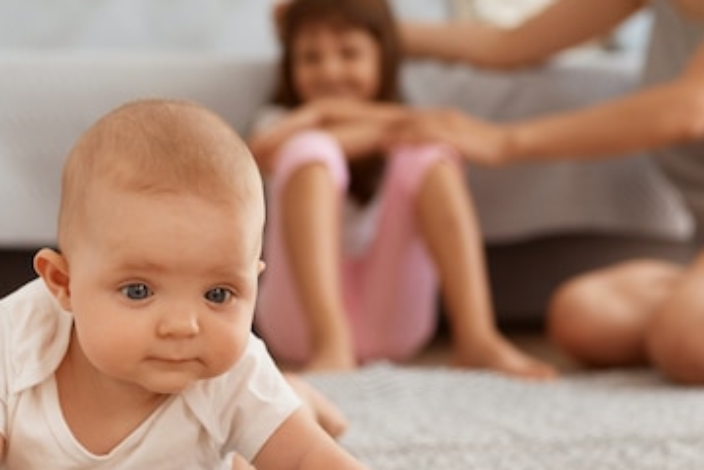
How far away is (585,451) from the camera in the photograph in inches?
53.6

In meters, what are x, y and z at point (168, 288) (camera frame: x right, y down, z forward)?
(-0.10, 0.03, 0.88)

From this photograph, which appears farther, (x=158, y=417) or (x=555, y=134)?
(x=555, y=134)

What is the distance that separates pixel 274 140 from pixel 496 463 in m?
0.84

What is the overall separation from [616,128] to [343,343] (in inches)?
17.1

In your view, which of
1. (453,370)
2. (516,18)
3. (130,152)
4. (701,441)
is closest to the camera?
(130,152)

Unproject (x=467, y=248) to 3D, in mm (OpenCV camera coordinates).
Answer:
(150, 18, 2069)

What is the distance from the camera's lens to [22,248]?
2.22 metres

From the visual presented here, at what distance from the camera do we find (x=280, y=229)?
81.3 inches

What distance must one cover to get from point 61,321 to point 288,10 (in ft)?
4.31

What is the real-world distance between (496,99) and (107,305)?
4.74ft

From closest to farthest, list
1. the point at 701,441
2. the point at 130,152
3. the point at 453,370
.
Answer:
the point at 130,152, the point at 701,441, the point at 453,370

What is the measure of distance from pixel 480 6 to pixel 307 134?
3.71ft

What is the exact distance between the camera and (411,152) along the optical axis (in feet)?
6.89

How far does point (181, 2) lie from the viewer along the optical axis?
10.3 feet

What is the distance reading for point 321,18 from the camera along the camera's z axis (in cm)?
221

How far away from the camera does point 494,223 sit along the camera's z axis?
228 centimetres

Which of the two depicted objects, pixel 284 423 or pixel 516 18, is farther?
pixel 516 18

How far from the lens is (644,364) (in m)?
2.10

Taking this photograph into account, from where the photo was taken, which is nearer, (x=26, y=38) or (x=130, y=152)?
(x=130, y=152)

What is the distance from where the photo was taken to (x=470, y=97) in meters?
2.28

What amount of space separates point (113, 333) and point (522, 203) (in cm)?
144

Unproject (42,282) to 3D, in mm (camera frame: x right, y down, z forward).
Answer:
(-193, 29, 996)
